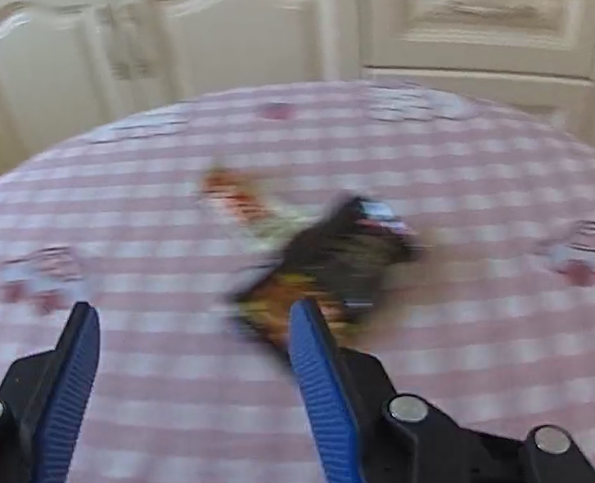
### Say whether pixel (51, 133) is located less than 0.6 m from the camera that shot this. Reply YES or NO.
NO

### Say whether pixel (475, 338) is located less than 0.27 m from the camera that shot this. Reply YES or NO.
YES

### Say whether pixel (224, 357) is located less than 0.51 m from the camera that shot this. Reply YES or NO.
YES

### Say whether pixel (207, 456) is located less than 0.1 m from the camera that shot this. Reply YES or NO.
NO

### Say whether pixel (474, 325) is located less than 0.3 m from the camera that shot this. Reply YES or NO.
YES

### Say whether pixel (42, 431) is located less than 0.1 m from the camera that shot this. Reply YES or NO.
YES

